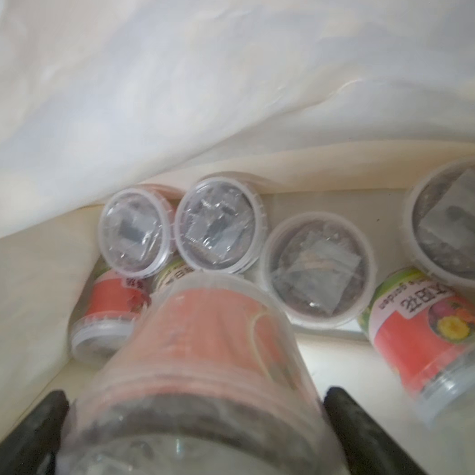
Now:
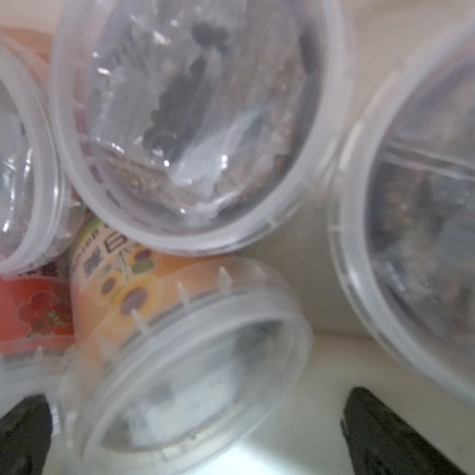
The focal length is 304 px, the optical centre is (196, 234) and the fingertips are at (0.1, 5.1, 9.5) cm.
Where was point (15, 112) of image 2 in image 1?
[157, 218]
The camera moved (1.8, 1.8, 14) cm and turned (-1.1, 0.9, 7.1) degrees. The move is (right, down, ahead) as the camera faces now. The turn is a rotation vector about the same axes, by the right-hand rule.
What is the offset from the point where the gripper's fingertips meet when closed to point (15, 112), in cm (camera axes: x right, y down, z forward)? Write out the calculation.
Same point in image 1: (157, 218)
Lens distortion: small
With the camera's turn undone = (157, 218) rotated by (1.1, -0.9, -7.1) degrees = (150, 217)
Shift in x = 150 - 15 = 135 px
Pixels from centre = 150 - 196 = -46 px
Depth = (focal length * move right - pixels from centre * move ahead) / shift = (304 * 1.8 - (-46) * 14) / 135 = (547.2 - (-644)) / 135 = 1191.2 / 135 = 8.8 cm
Right of the camera ≈ -5.3 cm
Down from the camera ≈ -3.3 cm
Offset = (right, down, depth) - fingertips = (-5.3, -3.3, 8.8) - (0.1, 5.1, 9.5) = (-5.4, -8.4, -0.7) cm
Would the fingertips close on that exact spot? no
